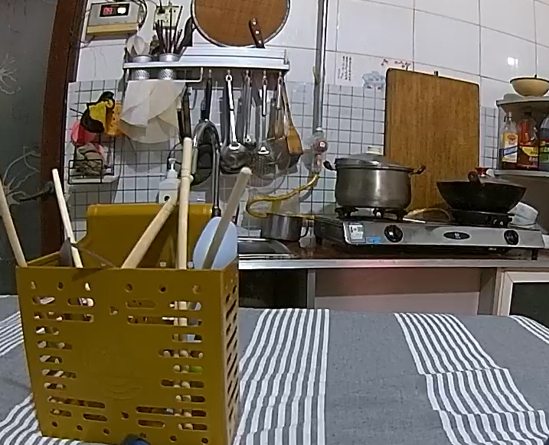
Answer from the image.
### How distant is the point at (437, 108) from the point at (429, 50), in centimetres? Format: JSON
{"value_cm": 26.3}

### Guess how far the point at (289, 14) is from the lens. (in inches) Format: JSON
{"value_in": 68.2}

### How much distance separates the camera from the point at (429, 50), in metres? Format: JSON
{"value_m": 1.835}

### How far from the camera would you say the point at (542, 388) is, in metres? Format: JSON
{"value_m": 0.361}

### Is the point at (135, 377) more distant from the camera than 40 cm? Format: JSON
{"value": false}

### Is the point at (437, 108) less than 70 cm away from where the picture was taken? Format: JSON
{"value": false}

